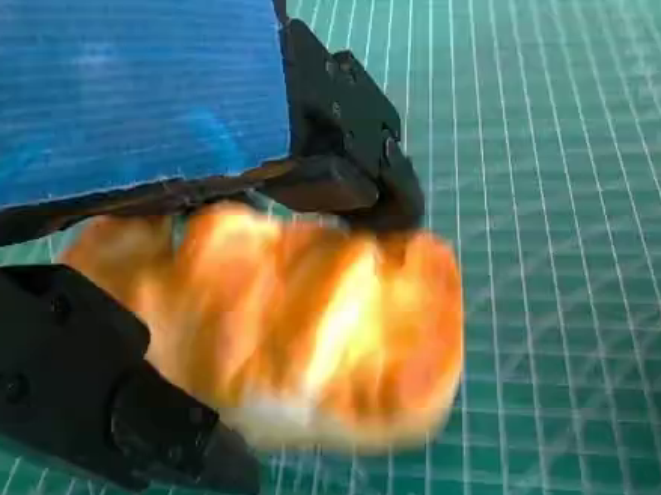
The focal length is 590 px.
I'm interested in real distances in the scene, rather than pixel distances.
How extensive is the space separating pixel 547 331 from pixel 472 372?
2.7 centimetres

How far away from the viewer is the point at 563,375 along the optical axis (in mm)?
167

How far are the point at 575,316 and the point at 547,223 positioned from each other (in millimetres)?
38

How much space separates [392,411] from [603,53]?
8.28 inches

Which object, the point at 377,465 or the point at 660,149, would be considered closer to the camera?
the point at 377,465

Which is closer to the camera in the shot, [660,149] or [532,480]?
[532,480]

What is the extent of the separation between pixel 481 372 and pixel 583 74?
153mm

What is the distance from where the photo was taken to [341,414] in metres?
0.13

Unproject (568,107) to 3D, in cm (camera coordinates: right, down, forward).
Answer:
(9.5, -5.6, 24.4)

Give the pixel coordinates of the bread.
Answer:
[292, 331]

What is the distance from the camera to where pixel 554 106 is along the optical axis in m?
0.24

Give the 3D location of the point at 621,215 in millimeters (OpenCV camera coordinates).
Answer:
(97, -10, 204)

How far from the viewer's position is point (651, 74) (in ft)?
0.83

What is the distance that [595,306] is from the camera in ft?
0.59

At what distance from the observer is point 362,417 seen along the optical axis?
0.425 ft

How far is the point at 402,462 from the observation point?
0.15 m

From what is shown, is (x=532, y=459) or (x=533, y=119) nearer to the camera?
(x=532, y=459)

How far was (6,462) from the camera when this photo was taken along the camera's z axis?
0.527 ft
